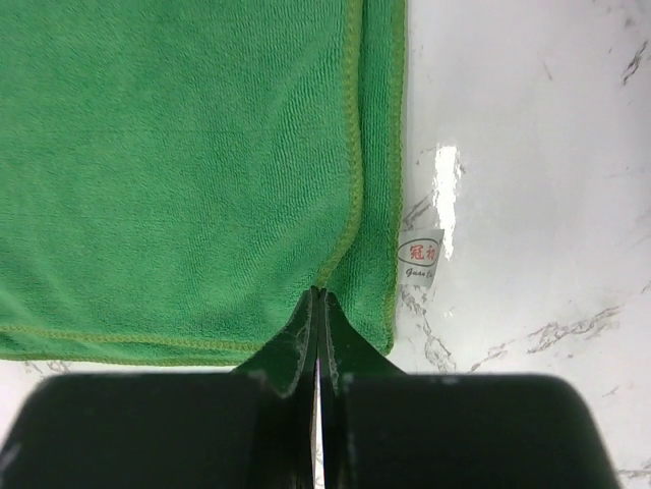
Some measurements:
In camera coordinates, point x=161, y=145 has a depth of 16.3 cm.
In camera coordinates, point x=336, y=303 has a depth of 13.1 cm.
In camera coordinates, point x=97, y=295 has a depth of 19.2 cm.
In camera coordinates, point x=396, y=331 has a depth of 18.8 cm.
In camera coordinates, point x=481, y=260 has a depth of 16.8 cm.
